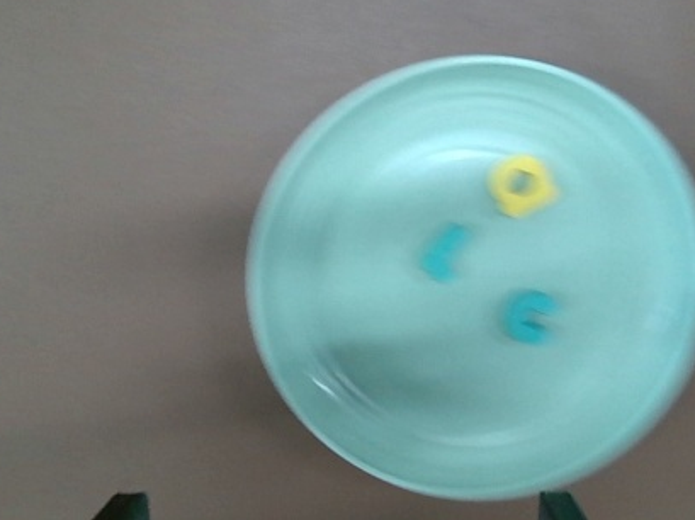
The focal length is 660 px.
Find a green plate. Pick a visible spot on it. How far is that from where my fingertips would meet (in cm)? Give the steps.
Where the fingertips would meet: at (346, 506), depth ≈ 16.4 cm
Green plate: at (481, 259), depth ≈ 30.0 cm
Forward = object depth - fingertip depth = 30.0 - 16.4 = 13.6 cm
Right of the fingertips ≈ 5.3 cm
Down from the fingertips ≈ -6.1 cm
Distance = sqrt(forward^2 + right^2 + down^2) = sqrt(13.6^2 + 5.3^2 + (-6.1)^2) = 15.8 cm
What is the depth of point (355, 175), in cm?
29.0
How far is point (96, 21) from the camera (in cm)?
28.8
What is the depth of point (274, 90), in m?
0.293
